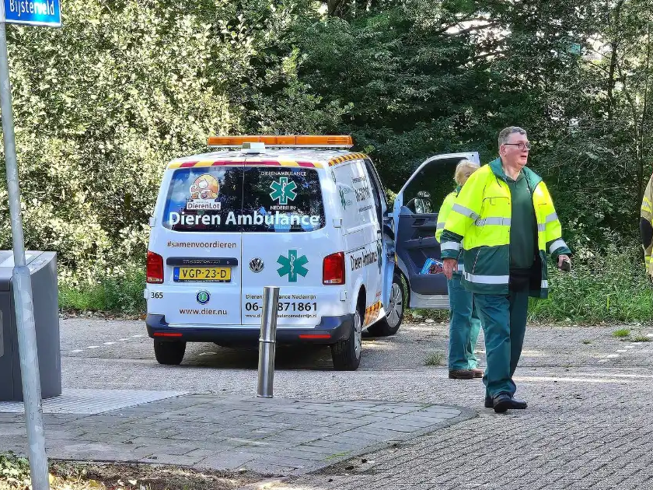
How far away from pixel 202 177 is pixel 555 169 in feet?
94.4

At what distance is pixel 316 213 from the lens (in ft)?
65.6

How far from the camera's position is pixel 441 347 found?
24.0m

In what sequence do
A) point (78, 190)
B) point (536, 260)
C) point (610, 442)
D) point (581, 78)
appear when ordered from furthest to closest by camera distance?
point (581, 78)
point (78, 190)
point (536, 260)
point (610, 442)

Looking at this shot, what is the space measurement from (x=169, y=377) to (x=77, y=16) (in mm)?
19630

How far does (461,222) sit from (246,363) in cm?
734

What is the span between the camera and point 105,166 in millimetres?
39426

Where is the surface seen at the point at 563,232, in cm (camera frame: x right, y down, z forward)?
(470, -24, 4554)

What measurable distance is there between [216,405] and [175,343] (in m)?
6.42

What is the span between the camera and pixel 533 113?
49.6 m

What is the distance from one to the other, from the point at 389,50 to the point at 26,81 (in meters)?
11.0

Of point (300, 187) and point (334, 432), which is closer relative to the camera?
point (334, 432)

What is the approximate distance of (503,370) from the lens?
1509 cm

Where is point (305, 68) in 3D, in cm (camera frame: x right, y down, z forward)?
(-44, -365, 4757)

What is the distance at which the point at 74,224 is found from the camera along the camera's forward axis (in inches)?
1533

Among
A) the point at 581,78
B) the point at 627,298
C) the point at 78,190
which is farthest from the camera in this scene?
the point at 581,78

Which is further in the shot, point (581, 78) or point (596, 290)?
point (581, 78)

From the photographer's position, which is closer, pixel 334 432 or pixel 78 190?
pixel 334 432

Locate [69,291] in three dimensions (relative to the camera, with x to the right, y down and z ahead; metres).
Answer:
(-3.93, 0.71, 35.18)

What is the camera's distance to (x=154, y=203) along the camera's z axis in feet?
131

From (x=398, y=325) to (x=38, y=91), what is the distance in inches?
554

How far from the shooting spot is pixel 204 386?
59.9ft

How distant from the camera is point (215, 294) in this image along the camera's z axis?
20201mm
